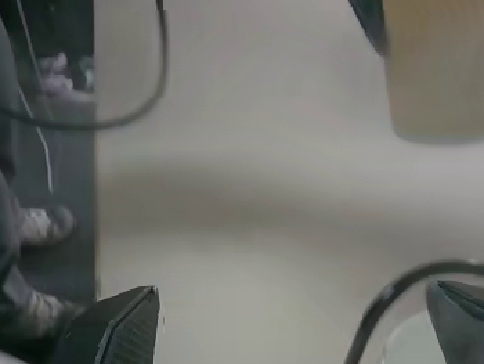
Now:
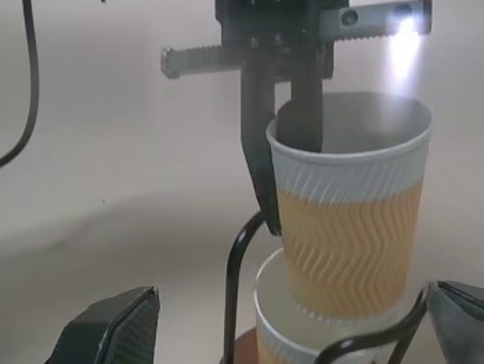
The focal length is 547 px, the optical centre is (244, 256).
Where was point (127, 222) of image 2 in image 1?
[264, 235]
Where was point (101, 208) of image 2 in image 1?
[242, 216]
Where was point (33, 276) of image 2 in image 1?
[162, 268]
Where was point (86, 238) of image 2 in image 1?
[220, 242]
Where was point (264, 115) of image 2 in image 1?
moved
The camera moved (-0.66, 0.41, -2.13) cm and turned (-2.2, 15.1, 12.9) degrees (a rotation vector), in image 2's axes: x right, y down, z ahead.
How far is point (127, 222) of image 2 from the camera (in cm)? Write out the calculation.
In image 1: (264, 235)
Lens distortion: small
Without the rotation = (264, 235) rotated by (2.2, -15.1, -12.9) degrees = (111, 226)
Disparity in x = 111 - 127 = -16 px
Pixels from centre = 111 - 244 = -133 px
Depth = (focal length * move right - pixels from centre * move ahead) / disparity = (547 * (-0.66) - (-133) * (-2.13)) / (-16) = (-361.02 - 283.29) / (-16) = -644.31 / (-16) = 40.3 cm
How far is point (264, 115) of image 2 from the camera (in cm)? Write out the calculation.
In image 1: it moved, so can't triangulate
Depth: about 23.2 cm
